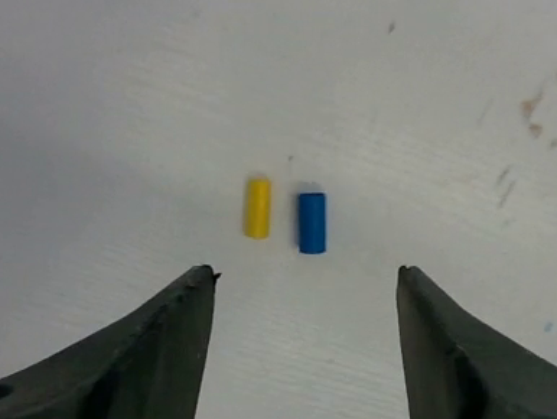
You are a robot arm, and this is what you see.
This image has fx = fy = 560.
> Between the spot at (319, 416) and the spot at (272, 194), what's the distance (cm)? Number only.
12.7
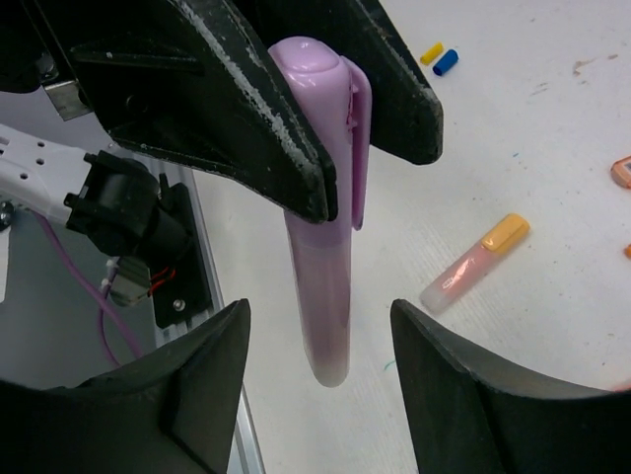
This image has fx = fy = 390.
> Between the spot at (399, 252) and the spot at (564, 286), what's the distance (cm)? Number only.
14.5
